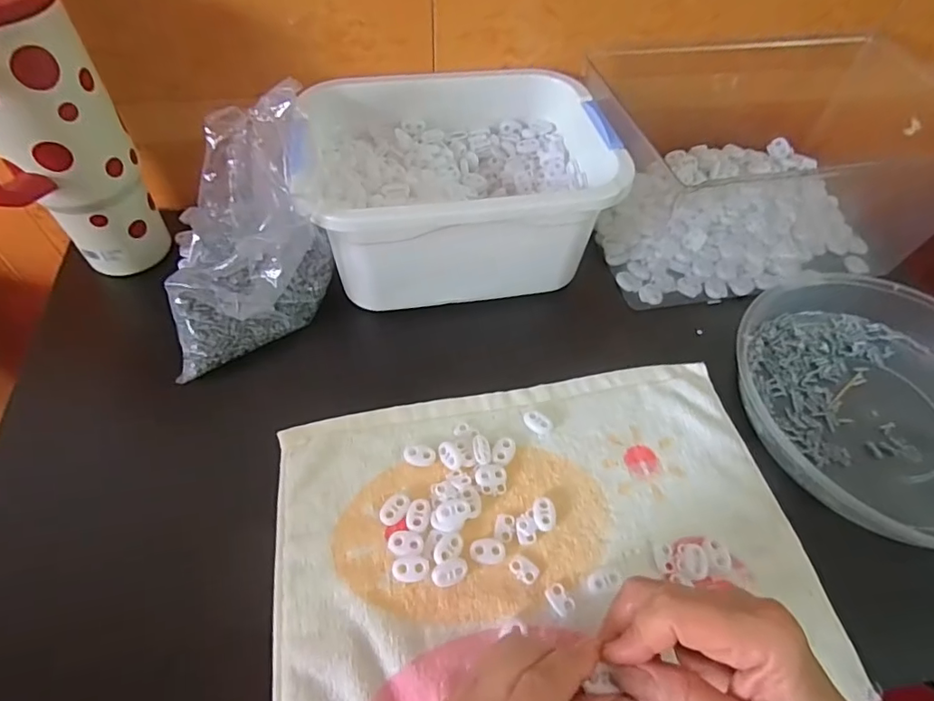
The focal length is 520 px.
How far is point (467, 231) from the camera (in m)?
0.403
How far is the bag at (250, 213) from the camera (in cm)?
39.1
